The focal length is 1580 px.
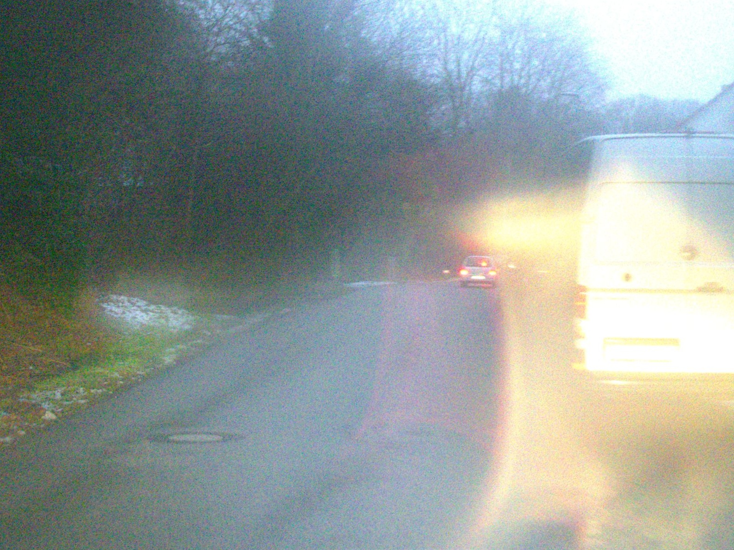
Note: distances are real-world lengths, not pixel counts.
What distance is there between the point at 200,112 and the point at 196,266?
11.2 feet

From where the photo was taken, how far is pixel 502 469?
11.1 metres

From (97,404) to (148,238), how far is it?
16.2 m

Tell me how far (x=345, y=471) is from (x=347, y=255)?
61052 millimetres

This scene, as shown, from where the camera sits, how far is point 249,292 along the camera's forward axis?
44.8 m

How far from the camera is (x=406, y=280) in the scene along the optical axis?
73.9 m

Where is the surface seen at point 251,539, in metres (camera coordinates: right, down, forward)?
(-0.60, 1.37, 8.25)

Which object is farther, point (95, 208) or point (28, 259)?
point (95, 208)

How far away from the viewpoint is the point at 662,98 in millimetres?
12795

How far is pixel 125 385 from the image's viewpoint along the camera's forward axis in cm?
1718

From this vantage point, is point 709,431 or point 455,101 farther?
point 455,101

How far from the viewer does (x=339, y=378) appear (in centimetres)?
1801

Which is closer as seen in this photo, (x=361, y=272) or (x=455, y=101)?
(x=455, y=101)

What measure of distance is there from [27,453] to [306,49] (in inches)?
1342

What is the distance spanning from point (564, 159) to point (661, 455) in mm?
2514

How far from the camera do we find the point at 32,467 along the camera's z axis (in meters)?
11.0

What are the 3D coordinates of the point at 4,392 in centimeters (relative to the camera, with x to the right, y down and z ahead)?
(-380, 122, 1655)

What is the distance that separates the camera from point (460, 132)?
151ft

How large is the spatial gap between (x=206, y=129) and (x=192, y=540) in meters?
27.6

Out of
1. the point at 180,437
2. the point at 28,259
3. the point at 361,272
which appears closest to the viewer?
the point at 180,437

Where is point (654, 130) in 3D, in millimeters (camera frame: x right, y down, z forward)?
(2362, -1177, 12947)

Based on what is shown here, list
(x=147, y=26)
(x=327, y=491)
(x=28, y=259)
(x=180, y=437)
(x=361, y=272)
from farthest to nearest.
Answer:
(x=361, y=272) → (x=28, y=259) → (x=147, y=26) → (x=180, y=437) → (x=327, y=491)

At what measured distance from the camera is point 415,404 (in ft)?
50.9
